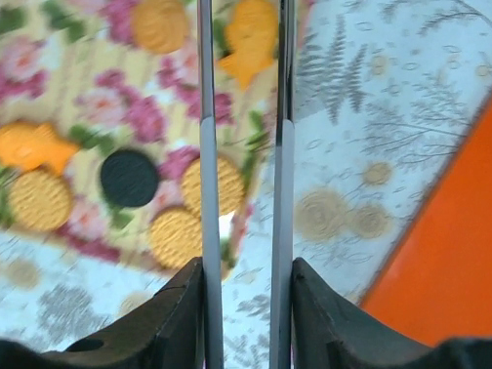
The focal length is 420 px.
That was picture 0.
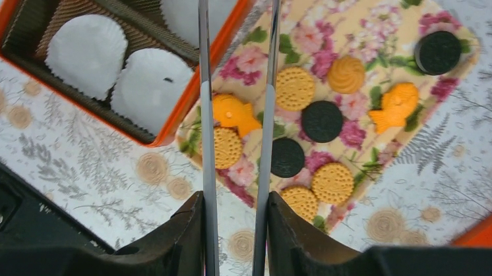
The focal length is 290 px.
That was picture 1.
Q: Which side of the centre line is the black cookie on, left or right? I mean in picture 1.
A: Right.
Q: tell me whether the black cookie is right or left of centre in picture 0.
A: Left.
